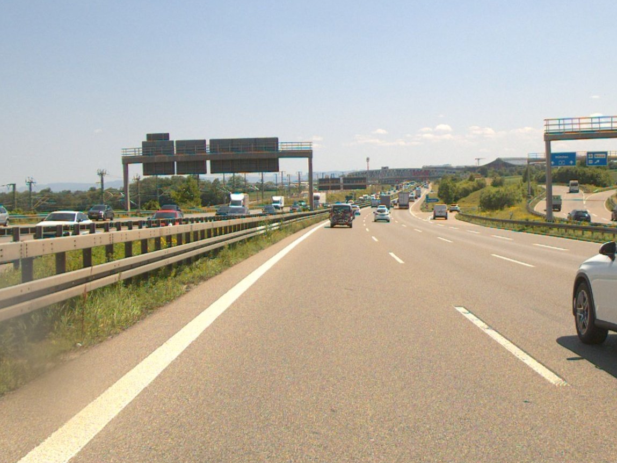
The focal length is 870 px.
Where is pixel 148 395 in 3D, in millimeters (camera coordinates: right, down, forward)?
(-1355, 1323, 7459)

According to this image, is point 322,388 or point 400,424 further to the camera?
point 322,388

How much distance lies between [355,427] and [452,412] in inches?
33.7

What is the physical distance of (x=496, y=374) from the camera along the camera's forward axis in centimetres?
838

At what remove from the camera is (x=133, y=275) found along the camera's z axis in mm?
14293

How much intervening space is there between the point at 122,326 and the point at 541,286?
33.4 ft

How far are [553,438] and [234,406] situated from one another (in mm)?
2566

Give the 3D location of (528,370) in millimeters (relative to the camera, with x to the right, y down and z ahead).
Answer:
(2201, 1322, 8619)

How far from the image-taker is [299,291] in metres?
16.9

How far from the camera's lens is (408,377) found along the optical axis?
8270 millimetres

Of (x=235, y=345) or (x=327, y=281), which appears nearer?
(x=235, y=345)

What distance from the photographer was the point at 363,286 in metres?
18.1

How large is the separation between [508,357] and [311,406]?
3.13 meters

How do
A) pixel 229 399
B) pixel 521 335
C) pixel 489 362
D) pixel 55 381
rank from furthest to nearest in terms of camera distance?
pixel 521 335 > pixel 489 362 > pixel 55 381 > pixel 229 399

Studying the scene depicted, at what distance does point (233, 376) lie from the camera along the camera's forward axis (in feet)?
27.1

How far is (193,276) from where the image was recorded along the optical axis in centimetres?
1935

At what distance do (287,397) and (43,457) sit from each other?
2297 mm

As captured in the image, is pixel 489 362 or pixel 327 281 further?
pixel 327 281

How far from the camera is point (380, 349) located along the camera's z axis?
32.4 ft

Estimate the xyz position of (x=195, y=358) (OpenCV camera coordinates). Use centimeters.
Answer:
(-118, 127, 916)

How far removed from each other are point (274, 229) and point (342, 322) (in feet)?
112

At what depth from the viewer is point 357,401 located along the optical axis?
7.19 meters

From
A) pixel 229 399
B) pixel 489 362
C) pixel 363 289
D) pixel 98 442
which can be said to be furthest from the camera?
pixel 363 289
